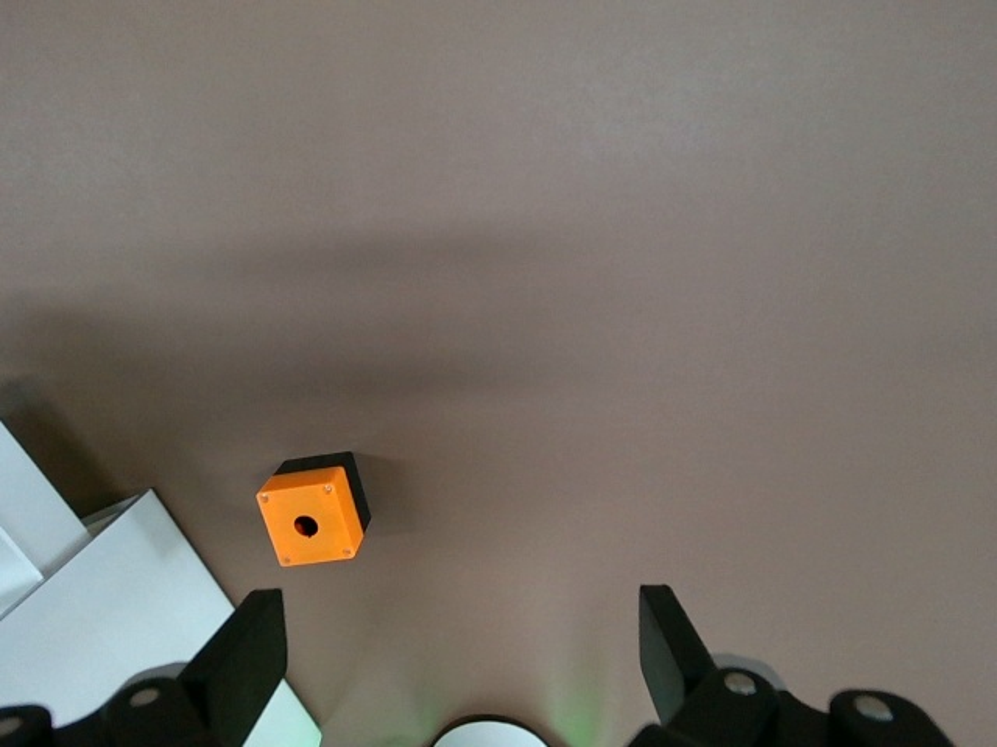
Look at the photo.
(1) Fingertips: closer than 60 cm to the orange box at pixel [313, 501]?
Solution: yes
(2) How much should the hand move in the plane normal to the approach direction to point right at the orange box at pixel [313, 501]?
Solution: left: 15.0 cm / down: 9.2 cm
